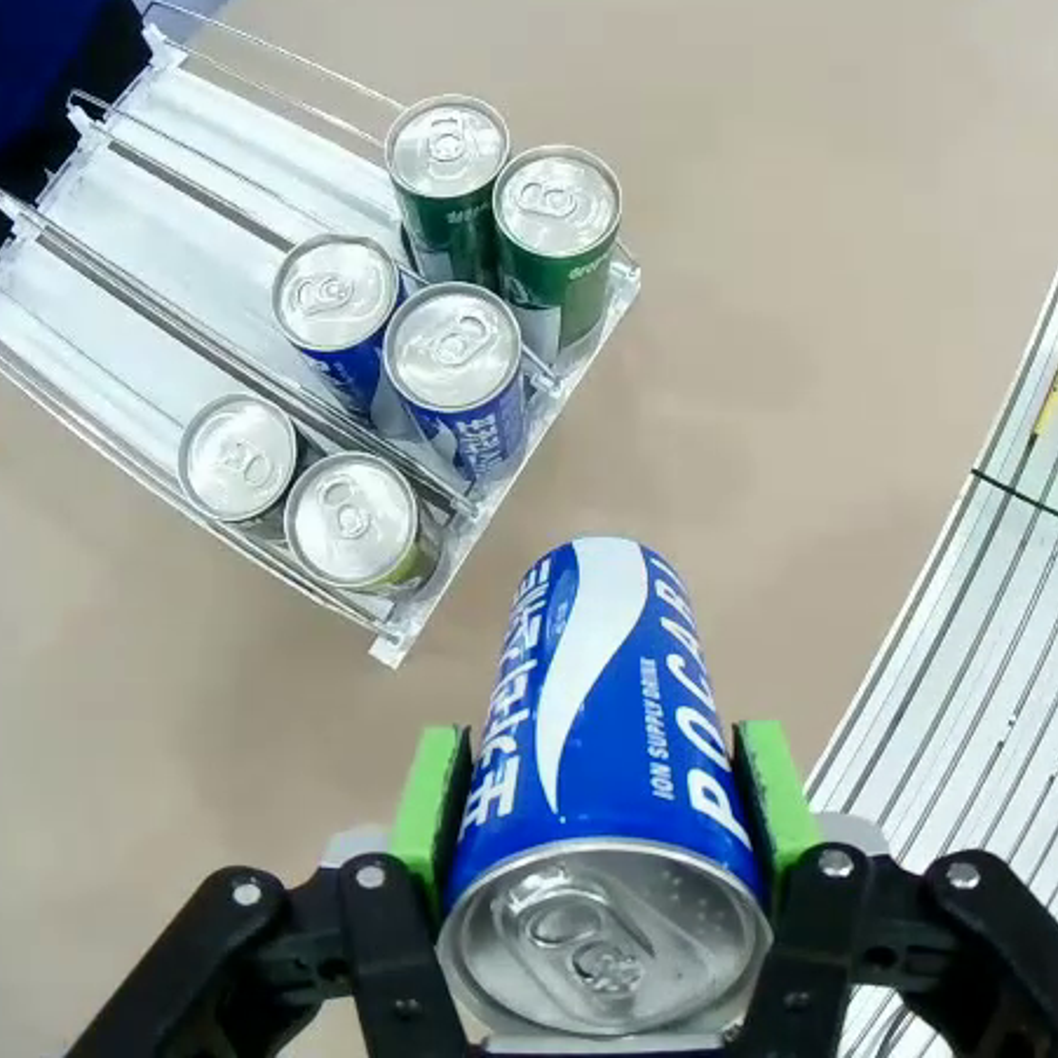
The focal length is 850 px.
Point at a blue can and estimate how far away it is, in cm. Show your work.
Location: (604, 683)
Edge pixels: (467, 800), (733, 778)
Size in the image = sqrt((733 - 467)**2 + (800 - 778)**2) = 267 px
Physical size ~ 4.1 cm
Distance from the camera = focal length * physical size / size in the image = 850 * 4.1 / 267 = 13.1 cm
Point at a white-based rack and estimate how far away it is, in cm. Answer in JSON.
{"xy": [111, 240], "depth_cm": 44.7}
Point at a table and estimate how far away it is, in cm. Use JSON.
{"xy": [838, 285], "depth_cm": 48.2}
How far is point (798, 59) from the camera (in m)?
0.509
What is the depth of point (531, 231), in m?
0.320
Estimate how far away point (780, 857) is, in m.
0.109
